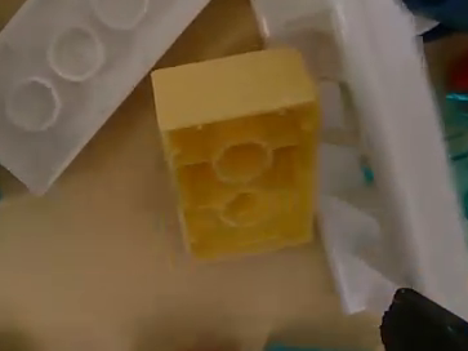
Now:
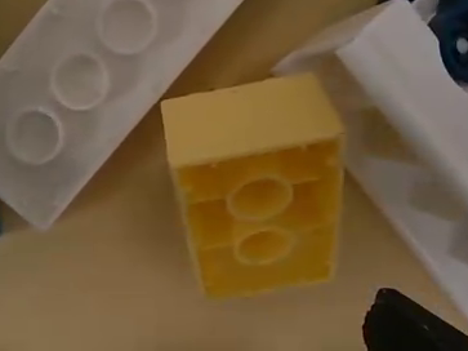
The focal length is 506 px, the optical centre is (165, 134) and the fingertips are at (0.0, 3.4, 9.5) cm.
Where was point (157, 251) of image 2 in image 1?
[147, 216]
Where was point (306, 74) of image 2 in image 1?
[287, 48]
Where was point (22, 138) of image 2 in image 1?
[20, 108]
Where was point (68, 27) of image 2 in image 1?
[65, 3]
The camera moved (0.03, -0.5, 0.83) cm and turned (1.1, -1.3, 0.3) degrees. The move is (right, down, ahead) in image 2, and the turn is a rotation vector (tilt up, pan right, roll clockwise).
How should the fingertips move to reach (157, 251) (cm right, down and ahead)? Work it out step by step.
Same point in image 1: (147, 216)
Lens distortion: small
With the camera's turn undone = (147, 216) rotated by (-1.1, 1.3, -0.3) degrees = (159, 226)
Shift in y = 226 - 251 = -25 px
Pixels from centre = 226 - 134 = 92 px
Depth = (focal length * move down - pixels from centre * move ahead) / shift = (506 * (-0.5) - 92 * 0.83) / (-25) = (-253 - 76.36) / (-25) = -329.36 / (-25) = 13.2 cm
Right of the camera = (x - centre x) * depth / focal length = (157 - 165) * 13.2 / 506 = -0.2 cm
Down from the camera = (y - centre y) * depth / focal length = (251 - 134) * 13.2 / 506 = 3.1 cm
Offset = (right, down, depth) - fingertips = (-0.2, 3.1, 13.2) - (0.0, 3.4, 9.5) = (-0.2, -0.3, 3.7) cm
Between the fingers? no
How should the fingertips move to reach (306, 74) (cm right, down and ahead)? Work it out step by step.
Same point in image 1: (287, 48)
Lens distortion: small
With the camera's turn undone = (287, 48) rotated by (-1.1, 1.3, -0.3) degrees = (298, 57)
Shift in y = 57 - 74 = -17 px
Pixels from centre = 57 - 134 = -77 px
Depth = (focal length * move down - pixels from centre * move ahead) / shift = (506 * (-0.5) - (-77) * 0.83) / (-17) = (-253 - (-63.91)) / (-17) = -189.09 / (-17) = 11.1 cm
Right of the camera = (x - centre x) * depth / focal length = (306 - 165) * 11.1 / 506 = 3.1 cm
Down from the camera = (y - centre y) * depth / focal length = (74 - 134) * 11.1 / 506 = -1.3 cm
Offset = (right, down, depth) - fingertips = (3.1, -1.3, 11.1) - (0.0, 3.4, 9.5) = (3.1, -4.7, 1.6) cm
Between the fingers? no
